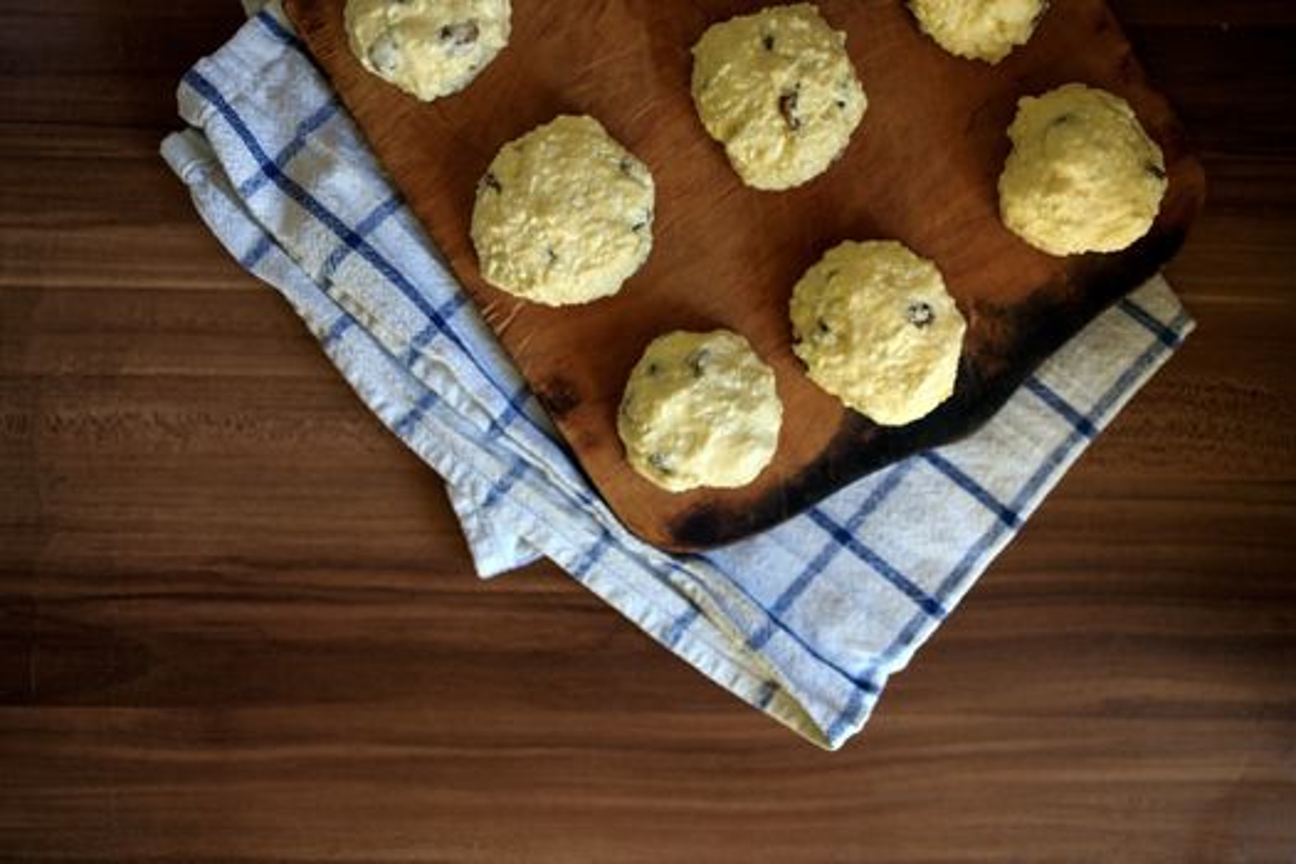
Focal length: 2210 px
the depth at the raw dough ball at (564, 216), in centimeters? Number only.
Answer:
71.0
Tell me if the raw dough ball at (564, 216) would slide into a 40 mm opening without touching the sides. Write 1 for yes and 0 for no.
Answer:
0
